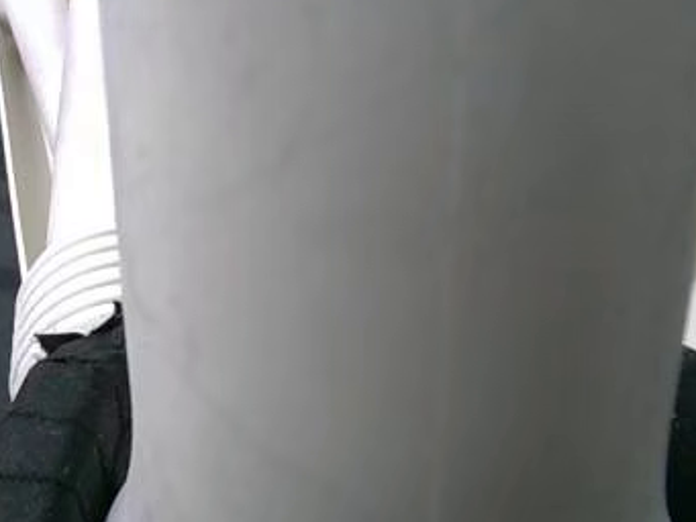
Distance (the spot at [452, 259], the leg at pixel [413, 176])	0.6cm
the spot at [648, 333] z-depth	6.2cm
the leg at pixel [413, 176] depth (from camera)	5.6cm
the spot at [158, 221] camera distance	6.2cm
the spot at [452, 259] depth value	5.7cm
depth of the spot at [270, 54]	5.6cm
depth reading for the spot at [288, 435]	6.0cm
